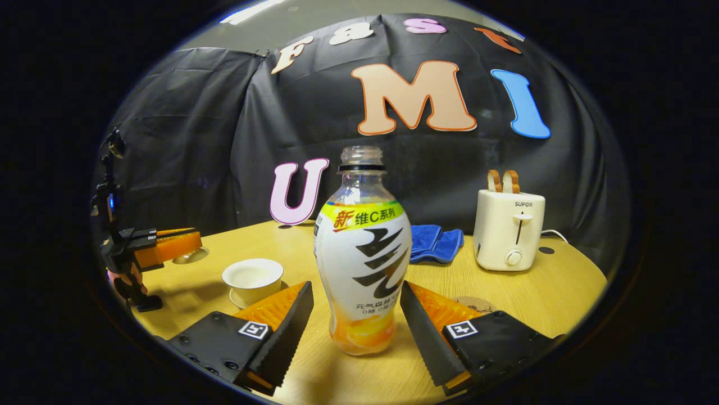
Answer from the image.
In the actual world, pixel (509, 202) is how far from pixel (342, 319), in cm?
36.1 centimetres
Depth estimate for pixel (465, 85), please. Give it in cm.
Pixel (465, 85) sits about 43.6 centimetres away.
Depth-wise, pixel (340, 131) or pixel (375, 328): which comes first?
Pixel (375, 328) is closer to the camera.
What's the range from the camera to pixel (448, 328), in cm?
Roughly 6.5 centimetres from the viewpoint.
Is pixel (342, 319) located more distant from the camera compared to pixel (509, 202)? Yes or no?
No
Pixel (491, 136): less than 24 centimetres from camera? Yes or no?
No
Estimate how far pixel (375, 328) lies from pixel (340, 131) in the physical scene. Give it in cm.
75.3 centimetres or so.
